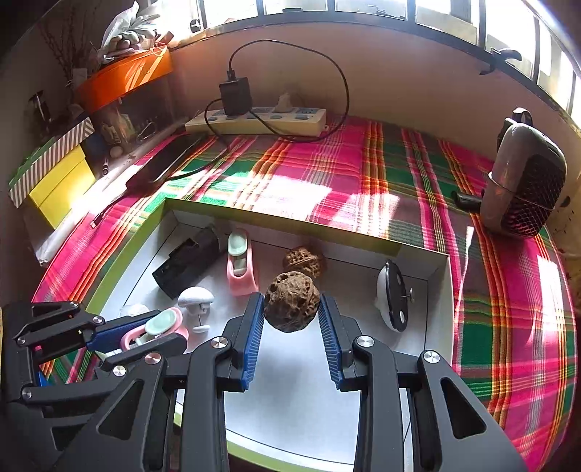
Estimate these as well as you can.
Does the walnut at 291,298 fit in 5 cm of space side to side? Yes
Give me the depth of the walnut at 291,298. Approximately 10.5 cm
